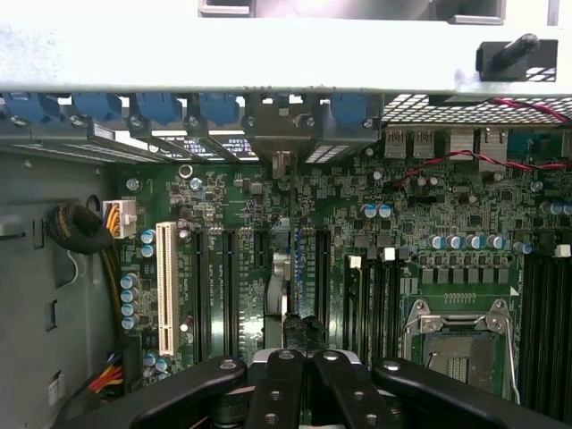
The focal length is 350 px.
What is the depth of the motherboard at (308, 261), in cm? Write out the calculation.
True size ≈ 27.5 cm
Opposite edges: (121, 253), (523, 271)
Apparent size = √((523 - 121)² + (271 - 253)²) = 402 px
Distance from the camera = focal length × true size / apparent size = 350 × 27.5 / 402 = 23.9 cm
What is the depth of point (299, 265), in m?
0.237
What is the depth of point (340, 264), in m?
0.237
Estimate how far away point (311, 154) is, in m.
0.172
